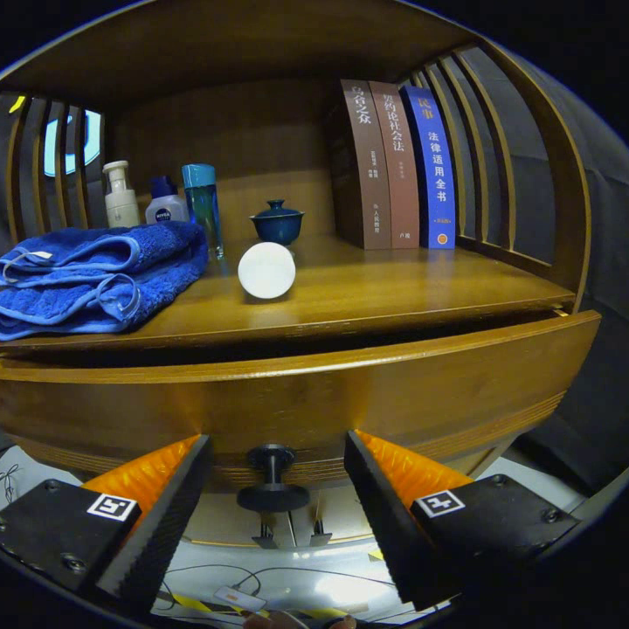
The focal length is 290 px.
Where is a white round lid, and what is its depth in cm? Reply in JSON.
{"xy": [267, 272], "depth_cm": 16.9}
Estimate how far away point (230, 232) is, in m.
0.448
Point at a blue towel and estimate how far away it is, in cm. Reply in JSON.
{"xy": [127, 260], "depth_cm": 16.2}
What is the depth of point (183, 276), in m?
0.218
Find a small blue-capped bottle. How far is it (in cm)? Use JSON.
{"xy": [197, 173], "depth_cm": 28.0}
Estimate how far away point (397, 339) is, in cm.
14.9
